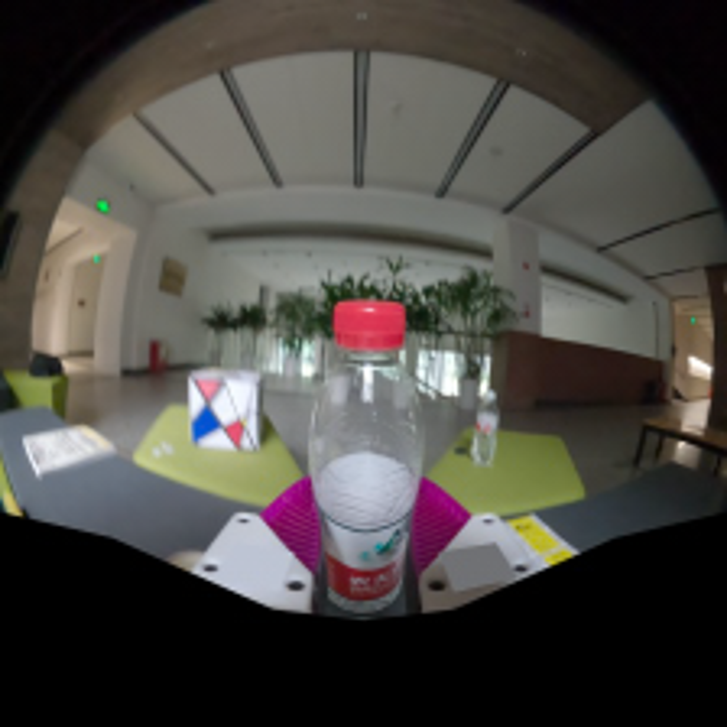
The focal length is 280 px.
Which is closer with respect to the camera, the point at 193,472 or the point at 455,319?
the point at 193,472

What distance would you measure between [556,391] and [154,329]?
7253mm

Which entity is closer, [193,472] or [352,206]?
[193,472]

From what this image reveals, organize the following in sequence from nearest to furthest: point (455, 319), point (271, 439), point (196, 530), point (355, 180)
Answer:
point (196, 530) → point (271, 439) → point (355, 180) → point (455, 319)

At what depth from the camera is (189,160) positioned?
8.041ft

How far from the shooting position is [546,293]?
21.024ft

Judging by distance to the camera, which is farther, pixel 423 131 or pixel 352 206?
pixel 352 206

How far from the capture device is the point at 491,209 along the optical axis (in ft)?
11.69

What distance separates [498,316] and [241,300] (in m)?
6.58

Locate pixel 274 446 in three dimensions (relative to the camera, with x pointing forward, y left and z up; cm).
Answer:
(82.2, 27.7, -25.9)

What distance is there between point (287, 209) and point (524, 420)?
4.86m

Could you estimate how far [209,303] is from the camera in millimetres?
5892

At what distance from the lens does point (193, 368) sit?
5.50 m

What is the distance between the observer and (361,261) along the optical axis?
648.2cm

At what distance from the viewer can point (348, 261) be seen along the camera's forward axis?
6.57m

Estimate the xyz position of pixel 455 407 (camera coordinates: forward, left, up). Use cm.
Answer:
(395.4, -133.6, -65.1)

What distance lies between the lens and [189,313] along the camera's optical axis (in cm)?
522.3

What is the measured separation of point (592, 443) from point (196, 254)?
7368 millimetres

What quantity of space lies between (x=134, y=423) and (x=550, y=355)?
217.24 inches

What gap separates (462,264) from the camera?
578.4cm

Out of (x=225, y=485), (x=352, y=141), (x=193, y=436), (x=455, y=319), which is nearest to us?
(x=225, y=485)

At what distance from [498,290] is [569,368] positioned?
217.7cm

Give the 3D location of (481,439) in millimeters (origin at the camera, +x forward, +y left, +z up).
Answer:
(799, -362, -237)
